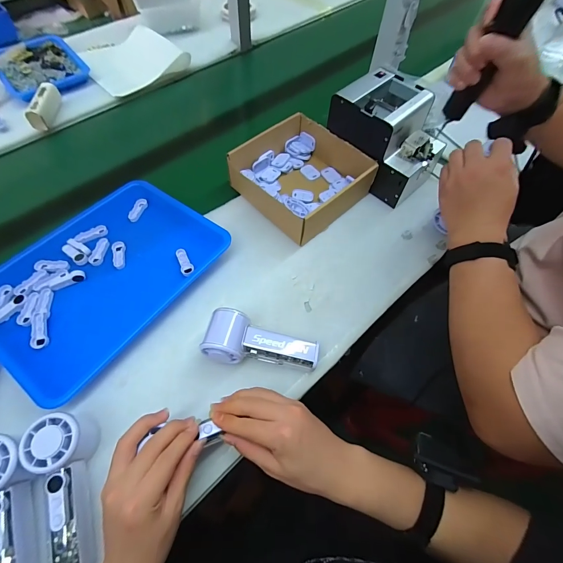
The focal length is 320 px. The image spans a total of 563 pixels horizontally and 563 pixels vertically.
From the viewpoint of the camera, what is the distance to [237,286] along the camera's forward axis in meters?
0.502

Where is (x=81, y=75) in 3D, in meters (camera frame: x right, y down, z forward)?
(-0.472, -0.486, 0.745)

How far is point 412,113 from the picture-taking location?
1.704 feet

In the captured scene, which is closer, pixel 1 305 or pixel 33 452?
pixel 33 452

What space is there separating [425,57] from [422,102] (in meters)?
0.737

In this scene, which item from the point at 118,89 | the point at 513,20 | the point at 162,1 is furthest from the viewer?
the point at 162,1

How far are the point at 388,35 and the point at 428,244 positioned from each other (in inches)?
15.21

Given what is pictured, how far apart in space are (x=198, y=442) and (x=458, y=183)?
1.475 feet

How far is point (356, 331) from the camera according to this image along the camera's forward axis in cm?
46.8

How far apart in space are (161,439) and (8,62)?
0.938 metres

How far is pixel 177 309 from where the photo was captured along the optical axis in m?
0.475

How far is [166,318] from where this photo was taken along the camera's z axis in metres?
0.467

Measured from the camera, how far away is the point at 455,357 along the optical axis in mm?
372

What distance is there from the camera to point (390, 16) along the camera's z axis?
1.812 feet

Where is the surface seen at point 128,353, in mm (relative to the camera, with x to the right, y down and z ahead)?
(-211, 99, 435)

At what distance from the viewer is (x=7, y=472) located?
0.322m

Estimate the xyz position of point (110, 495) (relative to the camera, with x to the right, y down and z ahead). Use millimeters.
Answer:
(-156, 196, 290)

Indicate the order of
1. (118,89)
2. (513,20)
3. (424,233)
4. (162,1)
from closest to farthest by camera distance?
(513,20)
(424,233)
(118,89)
(162,1)

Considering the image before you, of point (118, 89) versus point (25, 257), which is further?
point (118, 89)

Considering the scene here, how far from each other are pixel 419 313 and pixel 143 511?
497 millimetres

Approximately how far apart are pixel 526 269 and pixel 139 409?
0.548m

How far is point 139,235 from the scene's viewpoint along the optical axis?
1.774 ft

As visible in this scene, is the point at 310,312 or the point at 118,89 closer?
the point at 310,312
